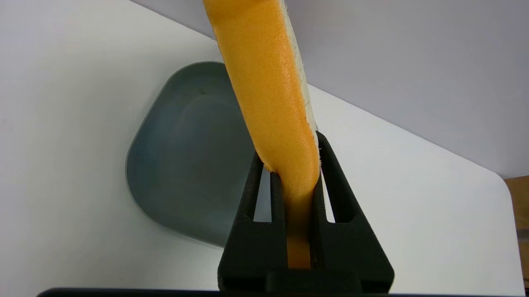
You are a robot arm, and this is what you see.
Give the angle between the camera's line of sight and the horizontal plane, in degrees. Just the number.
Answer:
61
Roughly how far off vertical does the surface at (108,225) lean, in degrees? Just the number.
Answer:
90
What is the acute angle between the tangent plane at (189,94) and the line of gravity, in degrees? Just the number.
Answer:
55
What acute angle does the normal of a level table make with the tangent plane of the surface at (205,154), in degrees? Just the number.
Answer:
89
